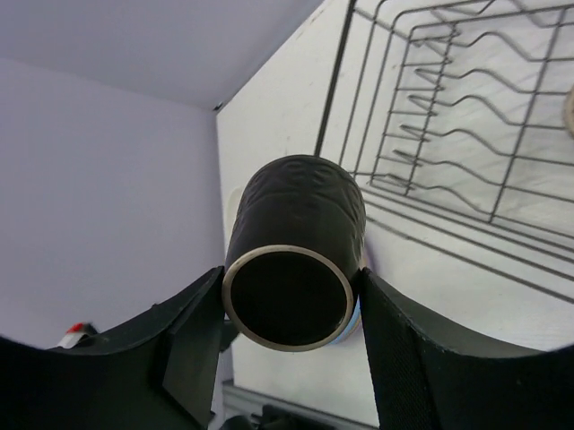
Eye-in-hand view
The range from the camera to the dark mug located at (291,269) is 0.125 m.
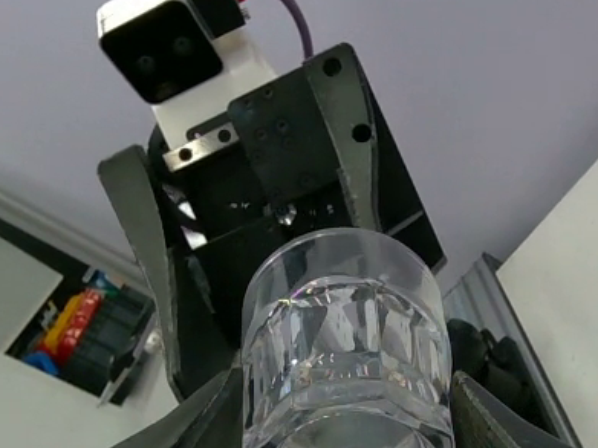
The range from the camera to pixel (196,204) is 0.273 m.
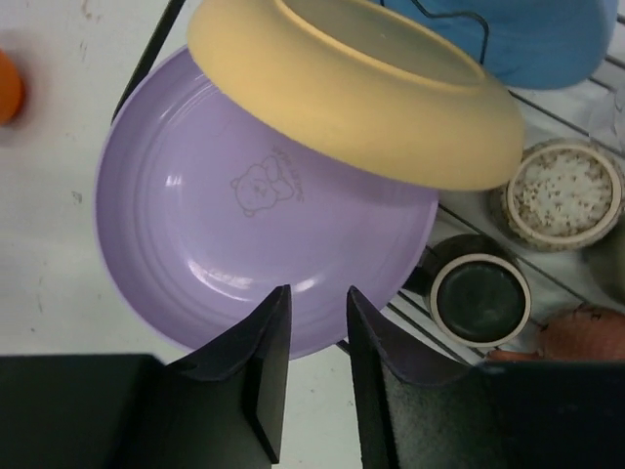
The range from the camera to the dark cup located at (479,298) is 0.194 m.
